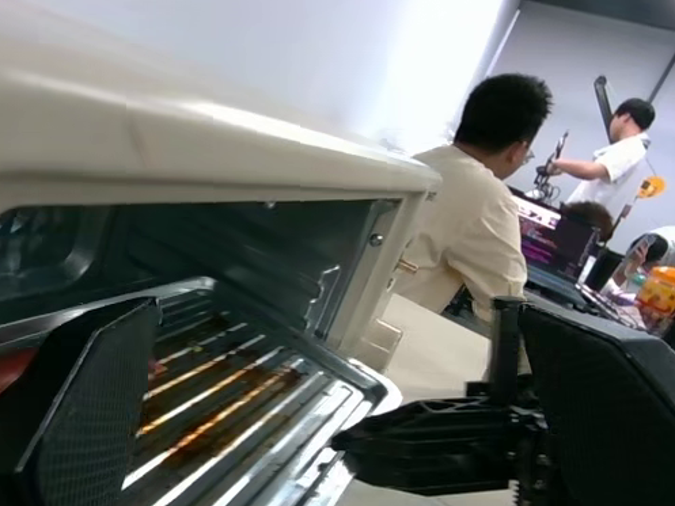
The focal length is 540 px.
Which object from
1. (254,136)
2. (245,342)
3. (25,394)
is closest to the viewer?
(25,394)

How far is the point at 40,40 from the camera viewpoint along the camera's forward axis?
3.04 inches

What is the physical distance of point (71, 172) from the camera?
7.9cm

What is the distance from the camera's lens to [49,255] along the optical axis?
1.147 feet

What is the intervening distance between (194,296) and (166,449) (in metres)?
0.163

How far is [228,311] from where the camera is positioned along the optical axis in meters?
0.378

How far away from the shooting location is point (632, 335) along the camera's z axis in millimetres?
80

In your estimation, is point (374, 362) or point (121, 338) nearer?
point (121, 338)

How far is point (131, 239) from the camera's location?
0.387m

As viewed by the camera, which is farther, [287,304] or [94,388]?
[287,304]

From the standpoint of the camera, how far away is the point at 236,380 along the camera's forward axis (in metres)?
0.306

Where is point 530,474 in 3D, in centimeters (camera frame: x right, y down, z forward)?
(7.2, 8.3, 20.0)

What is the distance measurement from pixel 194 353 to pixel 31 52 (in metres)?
0.264

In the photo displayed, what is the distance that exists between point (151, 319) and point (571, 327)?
7.3 cm

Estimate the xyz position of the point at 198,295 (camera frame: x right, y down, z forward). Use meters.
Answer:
(-0.101, 0.031, 0.383)

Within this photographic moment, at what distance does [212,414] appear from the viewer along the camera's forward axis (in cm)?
26.6

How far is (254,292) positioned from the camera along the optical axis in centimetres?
38.7

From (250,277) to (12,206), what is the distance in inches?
12.42

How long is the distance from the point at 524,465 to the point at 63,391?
0.185m

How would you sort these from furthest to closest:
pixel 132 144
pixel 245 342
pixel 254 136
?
1. pixel 245 342
2. pixel 254 136
3. pixel 132 144

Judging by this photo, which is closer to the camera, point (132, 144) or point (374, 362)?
point (132, 144)

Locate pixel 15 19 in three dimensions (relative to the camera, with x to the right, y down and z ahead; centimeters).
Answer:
(-5.3, -3.9, 8.6)

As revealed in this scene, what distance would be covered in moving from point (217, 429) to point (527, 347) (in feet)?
0.635
